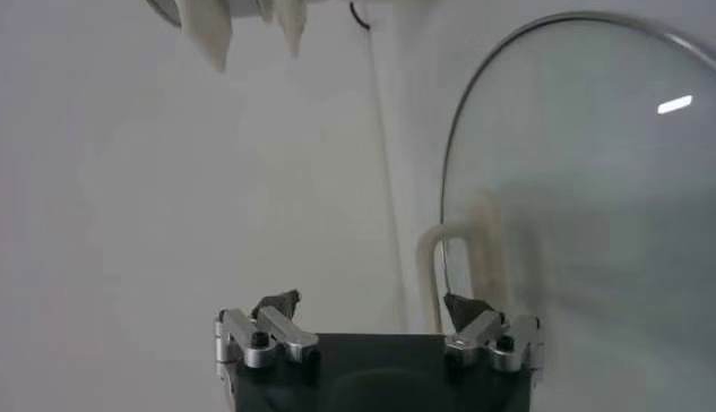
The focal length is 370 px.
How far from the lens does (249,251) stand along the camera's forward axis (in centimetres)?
56.8

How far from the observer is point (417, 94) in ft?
1.303

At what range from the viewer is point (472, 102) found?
27.9 cm

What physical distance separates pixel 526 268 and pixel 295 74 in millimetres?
478

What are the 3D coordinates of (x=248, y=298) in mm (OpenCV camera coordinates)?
(-166, 140, 563)

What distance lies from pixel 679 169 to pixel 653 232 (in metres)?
0.028

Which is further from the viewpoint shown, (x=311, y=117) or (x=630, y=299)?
(x=311, y=117)

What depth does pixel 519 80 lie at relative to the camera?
21.9 centimetres

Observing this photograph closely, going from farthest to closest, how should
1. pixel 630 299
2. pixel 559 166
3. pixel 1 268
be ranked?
1. pixel 1 268
2. pixel 559 166
3. pixel 630 299

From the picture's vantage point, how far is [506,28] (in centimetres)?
22.5

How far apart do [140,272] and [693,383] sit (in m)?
0.615

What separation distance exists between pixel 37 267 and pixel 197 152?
0.928 ft

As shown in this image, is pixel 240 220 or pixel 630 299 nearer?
pixel 630 299

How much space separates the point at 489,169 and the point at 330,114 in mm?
367

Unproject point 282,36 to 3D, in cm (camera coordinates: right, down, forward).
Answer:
(-12.1, -27.0, 59.4)

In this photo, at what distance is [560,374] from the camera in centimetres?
21.8

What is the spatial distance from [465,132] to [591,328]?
0.165 meters

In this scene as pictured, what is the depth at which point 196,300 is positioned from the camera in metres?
0.558

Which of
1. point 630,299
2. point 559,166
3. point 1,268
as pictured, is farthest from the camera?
point 1,268

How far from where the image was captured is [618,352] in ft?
0.571

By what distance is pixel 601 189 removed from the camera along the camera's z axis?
6.73 inches

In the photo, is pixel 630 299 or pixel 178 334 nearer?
pixel 630 299

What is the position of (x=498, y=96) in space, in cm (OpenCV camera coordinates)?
(9.2, -7.2, 24.4)
